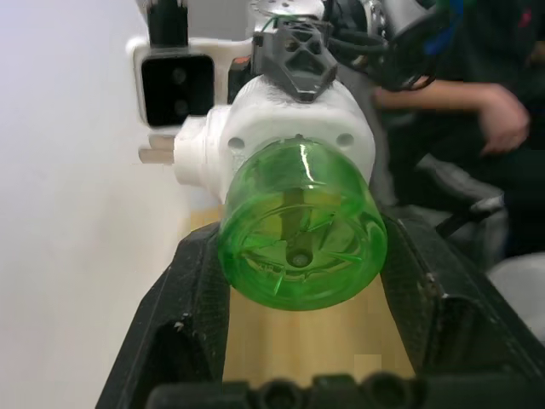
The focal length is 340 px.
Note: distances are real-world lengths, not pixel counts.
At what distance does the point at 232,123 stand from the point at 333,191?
0.148ft

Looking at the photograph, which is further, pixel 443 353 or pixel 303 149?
pixel 303 149

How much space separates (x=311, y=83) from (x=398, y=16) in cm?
20.8

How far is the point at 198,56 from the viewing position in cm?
18.0

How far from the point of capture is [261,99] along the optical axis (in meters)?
0.105

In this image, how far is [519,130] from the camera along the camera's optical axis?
2.527 ft

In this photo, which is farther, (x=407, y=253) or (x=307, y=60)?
(x=307, y=60)

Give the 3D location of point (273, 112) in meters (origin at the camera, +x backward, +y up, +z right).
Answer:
(-0.100, 0.027, 0.000)

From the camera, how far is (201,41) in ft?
0.598

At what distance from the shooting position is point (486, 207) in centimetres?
83.7

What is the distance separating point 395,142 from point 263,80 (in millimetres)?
860

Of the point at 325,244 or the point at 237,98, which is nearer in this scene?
the point at 325,244

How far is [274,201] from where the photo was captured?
7.5 cm

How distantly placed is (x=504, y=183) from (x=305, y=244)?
0.917m

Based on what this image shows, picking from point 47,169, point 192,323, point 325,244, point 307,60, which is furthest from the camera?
point 47,169

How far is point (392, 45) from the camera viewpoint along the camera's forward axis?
26.9cm

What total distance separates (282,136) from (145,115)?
0.370 feet

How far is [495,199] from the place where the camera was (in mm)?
824

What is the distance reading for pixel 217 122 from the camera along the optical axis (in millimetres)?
117

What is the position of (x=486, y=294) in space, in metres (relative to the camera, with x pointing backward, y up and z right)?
(-0.062, -0.017, 0.040)

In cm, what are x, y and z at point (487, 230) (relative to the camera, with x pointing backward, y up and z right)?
(-85.1, -7.3, 55.0)

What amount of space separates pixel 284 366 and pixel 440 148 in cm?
74.6

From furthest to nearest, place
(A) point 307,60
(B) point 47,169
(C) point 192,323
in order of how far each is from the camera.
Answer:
1. (B) point 47,169
2. (A) point 307,60
3. (C) point 192,323
